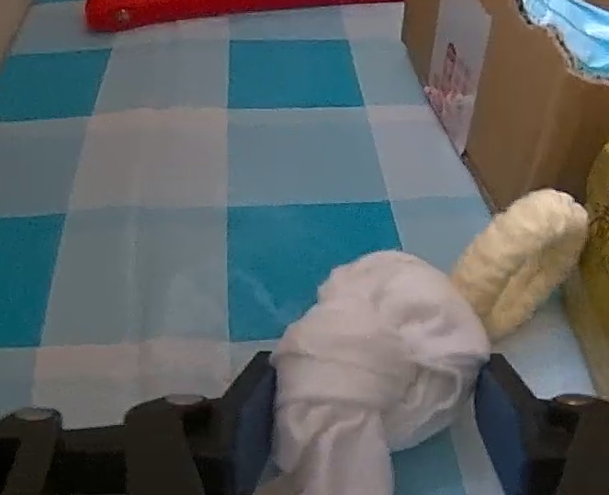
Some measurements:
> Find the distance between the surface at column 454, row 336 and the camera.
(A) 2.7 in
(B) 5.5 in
B
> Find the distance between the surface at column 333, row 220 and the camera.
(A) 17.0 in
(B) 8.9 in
B
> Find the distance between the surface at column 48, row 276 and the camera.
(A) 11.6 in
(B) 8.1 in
B
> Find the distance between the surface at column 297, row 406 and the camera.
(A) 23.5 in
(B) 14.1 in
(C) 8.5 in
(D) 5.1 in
D
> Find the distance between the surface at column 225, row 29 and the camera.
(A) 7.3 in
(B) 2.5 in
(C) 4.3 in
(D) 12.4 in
D
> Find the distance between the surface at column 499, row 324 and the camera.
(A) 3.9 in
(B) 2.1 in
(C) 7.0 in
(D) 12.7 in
C
